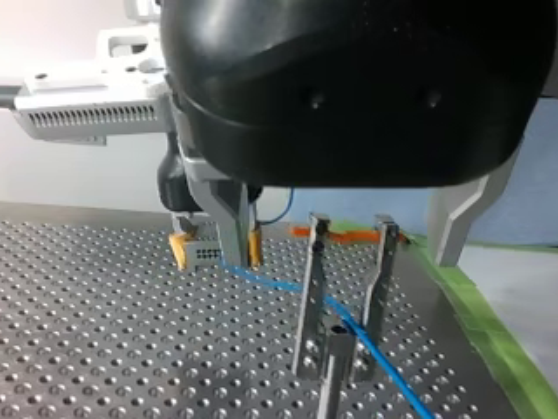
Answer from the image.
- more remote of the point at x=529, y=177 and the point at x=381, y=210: point at x=529, y=177
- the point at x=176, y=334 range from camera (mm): 405
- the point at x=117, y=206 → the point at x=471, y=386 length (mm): 529
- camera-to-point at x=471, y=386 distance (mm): 376
